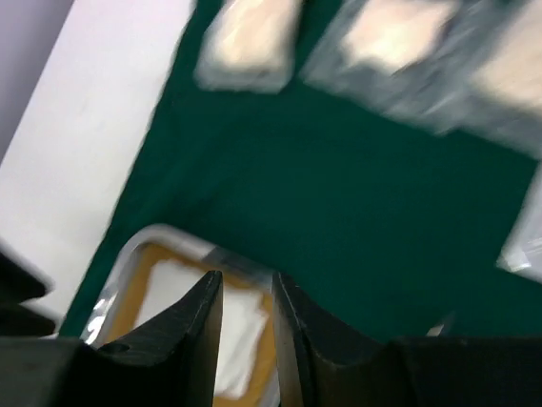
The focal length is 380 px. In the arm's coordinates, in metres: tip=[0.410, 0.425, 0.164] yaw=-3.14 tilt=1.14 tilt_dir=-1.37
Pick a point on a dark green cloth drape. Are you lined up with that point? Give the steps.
Dark green cloth drape: at (388, 218)
Spot straight below the gripper: (321, 295)
Error right in the picture ≈ 0.053 m
Error up in the picture ≈ 0.055 m
Picture right, in the arm's axes = (cos(yaw), sin(yaw)) = (cos(-3.14), sin(-3.14)) = (-1.000, -0.002)
Picture up, in the arm's axes = (-sin(yaw), cos(yaw)) = (0.002, -1.000)
Move = error right × picture right + error up × picture up = 0.053 × (-1.000, -0.002) + 0.055 × (0.002, -1.000) = (-0.053, -0.055) m
Target = tip + move = (0.410, 0.425) + (-0.053, -0.055) = (0.357, 0.370) m
Distance to move = √((-0.053)² + (-0.055)²) = 0.076 m
Lined up (within 0.02 m)? 0.076 ≥ 0.02, so no
